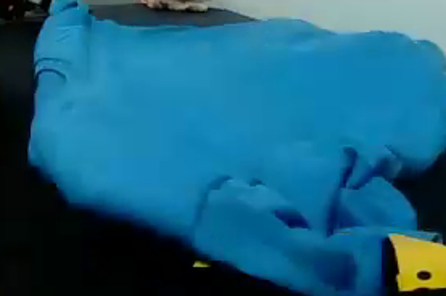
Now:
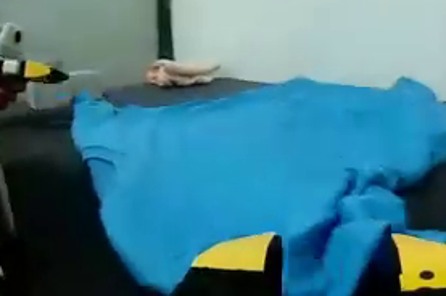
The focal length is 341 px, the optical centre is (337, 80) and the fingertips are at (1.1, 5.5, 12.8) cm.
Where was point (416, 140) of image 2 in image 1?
[424, 117]
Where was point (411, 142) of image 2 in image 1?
[418, 119]
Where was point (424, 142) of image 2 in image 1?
[433, 120]
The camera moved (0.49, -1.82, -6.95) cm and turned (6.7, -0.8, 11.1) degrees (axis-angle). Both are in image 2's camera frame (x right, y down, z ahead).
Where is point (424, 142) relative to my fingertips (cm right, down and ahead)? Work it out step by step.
Match in image 1: (433, 120)
Lens distortion: small
With the camera's turn undone = (433, 120) rotated by (-6.7, 0.8, -11.1) degrees = (450, 141)
Parallax in x = 450 − 424 = 26 px
Pixels from centre = 450 − 337 = 113 px
Depth = (focal length × move right − pixels from centre × move ahead) / parallax = (341 × 0.49 − 113 × (-6.95)) / 26 = (167.09 − (-785.35)) / 26 = 952.44 / 26 = 36.6 cm
Right of the camera ≈ 9.6 cm
Down from the camera ≈ 6.9 cm
Offset = (right, down, depth) − fingertips = (9.6, 6.9, 36.6) − (1.1, 5.5, 12.8) = (8.5, 1.4, 23.8) cm
Between the fingers? no
